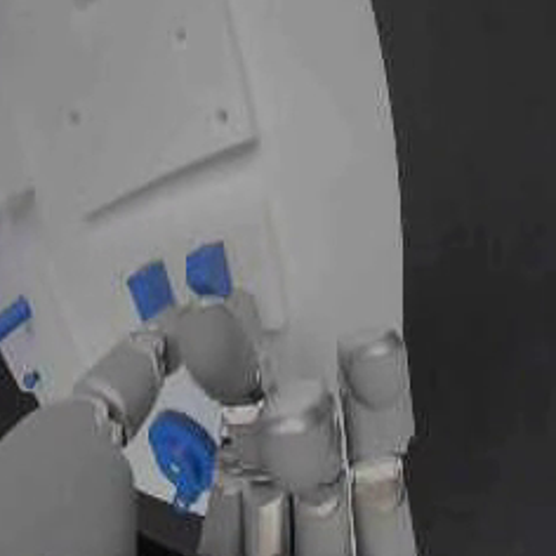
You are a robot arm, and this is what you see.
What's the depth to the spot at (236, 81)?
About 0.114 metres from the camera.
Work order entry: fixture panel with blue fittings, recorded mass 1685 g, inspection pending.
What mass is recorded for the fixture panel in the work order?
1685 g
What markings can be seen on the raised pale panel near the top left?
It has a few small, dark, round spots that look like holes or screws.
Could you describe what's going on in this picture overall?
A grey robotic hand with jointed fingers reaches over a pale, flat surface with a curved edge. Several blue parts are mounted on or sitting near the surface, and the area to the right is dark.
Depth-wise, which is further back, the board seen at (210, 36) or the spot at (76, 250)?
The spot at (76, 250) is further.
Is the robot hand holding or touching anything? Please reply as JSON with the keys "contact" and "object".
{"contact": "unclear", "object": "possibly one of the blue blocky pieces by the fingertips"}
